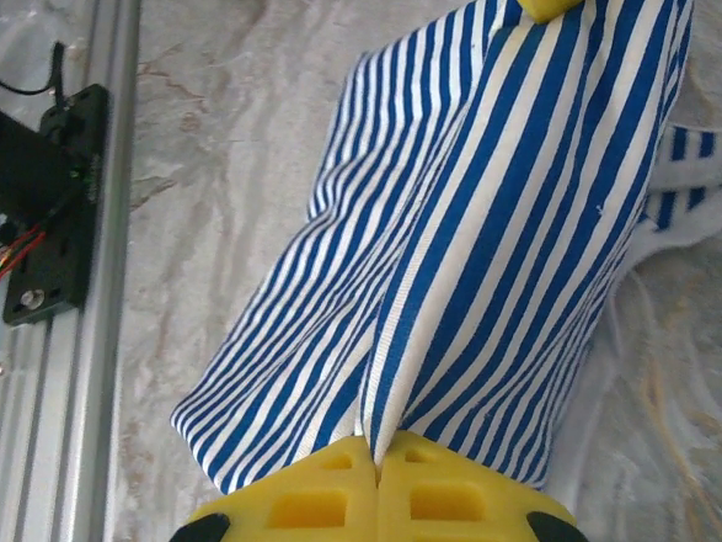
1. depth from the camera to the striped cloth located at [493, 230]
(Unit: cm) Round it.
10
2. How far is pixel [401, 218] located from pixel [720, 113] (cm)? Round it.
14
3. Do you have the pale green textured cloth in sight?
Nope
